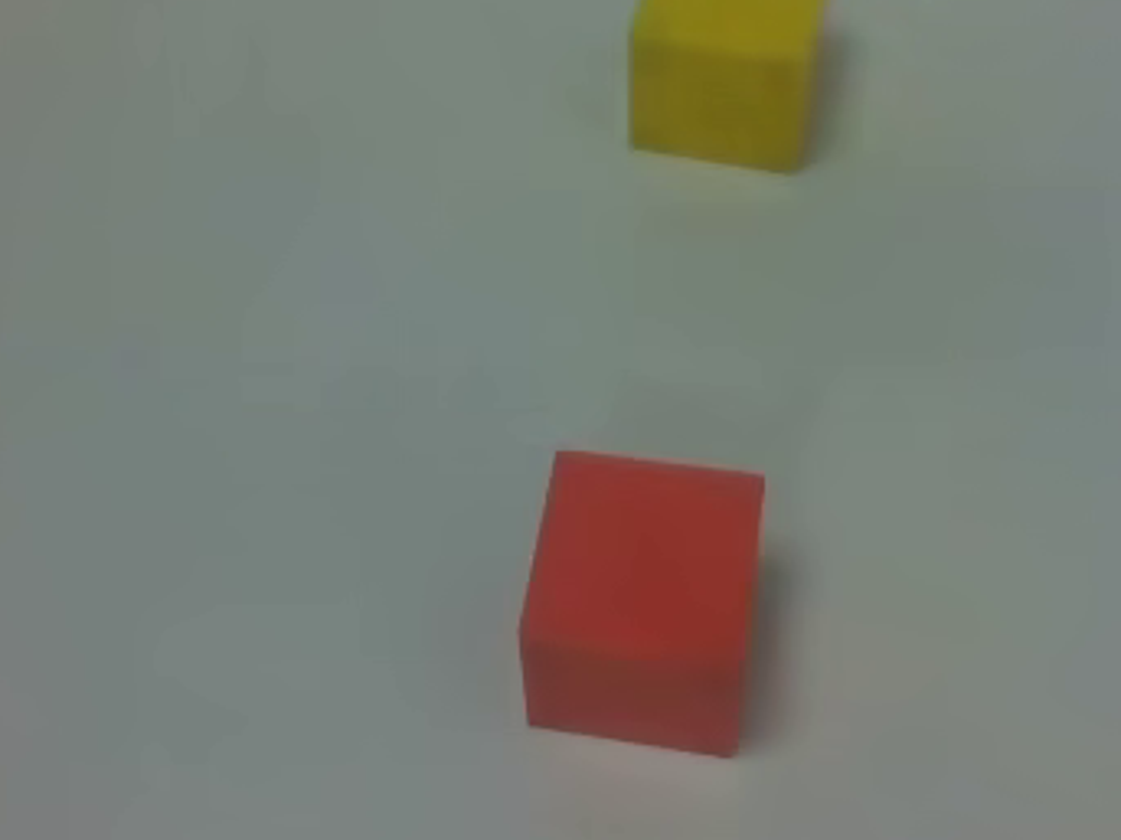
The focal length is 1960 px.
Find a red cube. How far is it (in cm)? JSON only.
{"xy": [645, 599], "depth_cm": 35.7}
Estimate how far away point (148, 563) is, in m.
0.40
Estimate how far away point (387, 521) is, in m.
0.41
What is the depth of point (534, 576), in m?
0.36
